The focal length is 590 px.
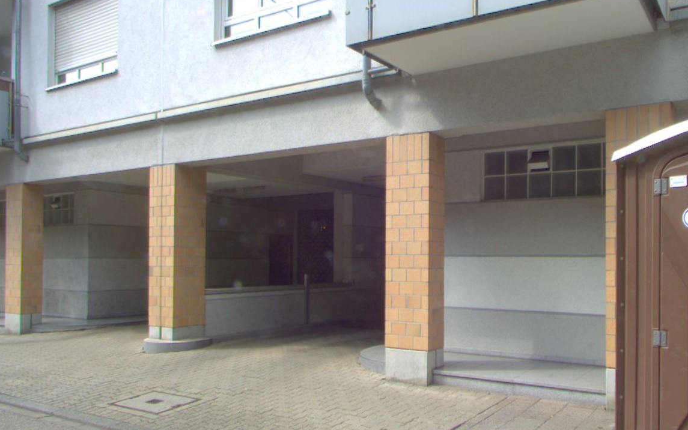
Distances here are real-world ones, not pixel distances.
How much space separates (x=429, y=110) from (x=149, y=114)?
4981 mm

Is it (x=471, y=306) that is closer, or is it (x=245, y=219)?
(x=471, y=306)

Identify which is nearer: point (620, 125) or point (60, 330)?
point (620, 125)

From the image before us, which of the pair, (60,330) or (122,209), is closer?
(60,330)

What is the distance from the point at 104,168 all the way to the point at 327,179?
4.09 meters

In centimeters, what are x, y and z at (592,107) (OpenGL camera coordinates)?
(244, 102, -561)

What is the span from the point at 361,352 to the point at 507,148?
3.48 meters

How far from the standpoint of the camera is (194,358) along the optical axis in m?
8.71

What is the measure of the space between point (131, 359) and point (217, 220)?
739cm

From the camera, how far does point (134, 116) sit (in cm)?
1021

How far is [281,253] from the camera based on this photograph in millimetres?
18039

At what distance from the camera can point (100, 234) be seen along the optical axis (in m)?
13.5

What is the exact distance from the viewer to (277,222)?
57.9 ft

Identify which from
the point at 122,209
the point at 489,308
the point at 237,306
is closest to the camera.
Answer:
the point at 489,308

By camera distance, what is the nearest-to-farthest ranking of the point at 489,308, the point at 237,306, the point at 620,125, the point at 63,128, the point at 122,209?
1. the point at 620,125
2. the point at 489,308
3. the point at 237,306
4. the point at 63,128
5. the point at 122,209

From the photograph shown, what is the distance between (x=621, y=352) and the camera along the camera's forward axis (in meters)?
5.27

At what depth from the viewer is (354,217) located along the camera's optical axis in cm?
1311

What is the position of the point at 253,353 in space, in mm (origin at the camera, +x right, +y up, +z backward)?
(-1276, -1913, -8617)

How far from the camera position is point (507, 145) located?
24.6 feet

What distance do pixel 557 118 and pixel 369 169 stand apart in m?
5.39

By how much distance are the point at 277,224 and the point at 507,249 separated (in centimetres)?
1096

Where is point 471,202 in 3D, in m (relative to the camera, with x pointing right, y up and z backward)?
(1.72, 0.16, -7.80)

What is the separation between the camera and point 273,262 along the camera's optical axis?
699 inches
